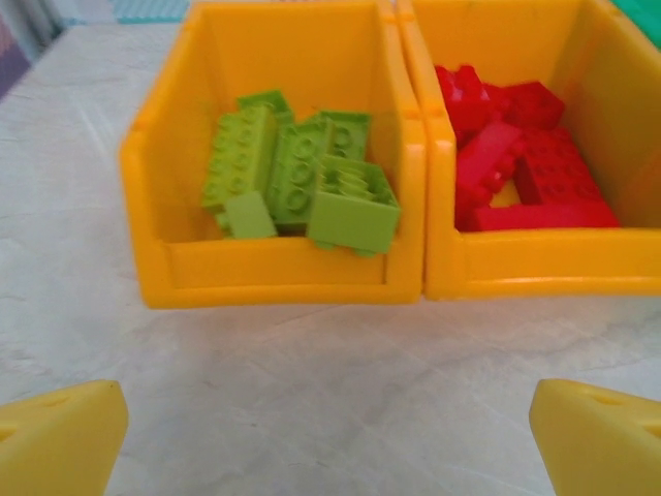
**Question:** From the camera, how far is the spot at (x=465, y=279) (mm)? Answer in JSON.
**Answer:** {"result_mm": 167}

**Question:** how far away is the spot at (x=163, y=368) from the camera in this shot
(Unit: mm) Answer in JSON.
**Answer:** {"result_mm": 184}

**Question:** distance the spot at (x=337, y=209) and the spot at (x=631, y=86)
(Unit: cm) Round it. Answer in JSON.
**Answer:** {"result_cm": 17}

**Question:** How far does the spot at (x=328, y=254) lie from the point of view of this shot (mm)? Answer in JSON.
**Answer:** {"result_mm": 166}

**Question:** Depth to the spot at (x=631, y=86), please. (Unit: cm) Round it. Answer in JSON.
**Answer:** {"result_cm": 20}

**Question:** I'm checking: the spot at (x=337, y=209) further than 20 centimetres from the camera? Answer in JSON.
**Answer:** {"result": false}

